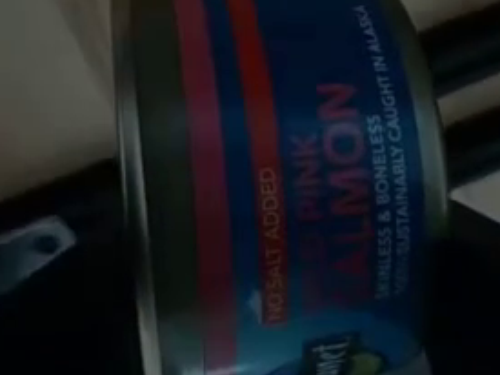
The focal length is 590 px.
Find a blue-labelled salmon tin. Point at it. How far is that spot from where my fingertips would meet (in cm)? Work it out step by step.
Where the fingertips would meet: at (290, 209), depth ≈ 10.9 cm
Blue-labelled salmon tin: at (279, 117), depth ≈ 7.7 cm
Ahead = object depth − fingertip depth = 7.7 − 10.9 = -3.2 cm
Right of the fingertips ≈ -0.5 cm
Down from the fingertips ≈ -1.7 cm
Distance = √(ahead² + right² + down²) = √((-3.2)² + (-0.5)² + (-1.7)²) = 3.7 cm
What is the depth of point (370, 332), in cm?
8.2
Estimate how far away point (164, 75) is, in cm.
7.8
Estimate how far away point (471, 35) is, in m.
0.227
